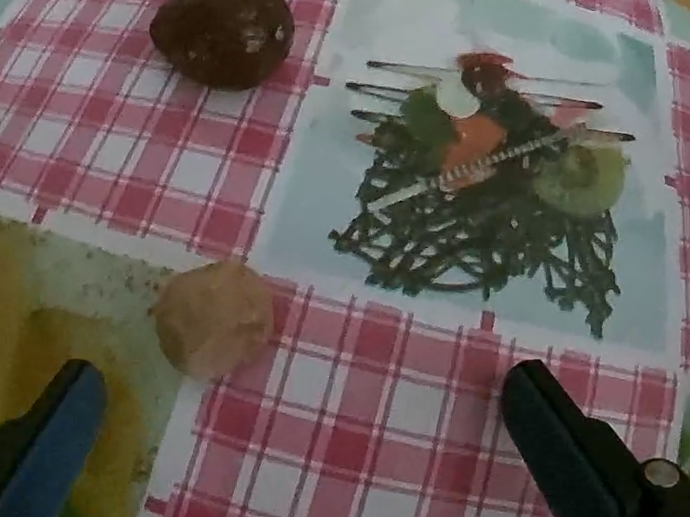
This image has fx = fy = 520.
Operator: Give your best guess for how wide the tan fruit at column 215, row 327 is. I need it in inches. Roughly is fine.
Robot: 1
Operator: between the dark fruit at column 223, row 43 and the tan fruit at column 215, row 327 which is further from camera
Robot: dark fruit
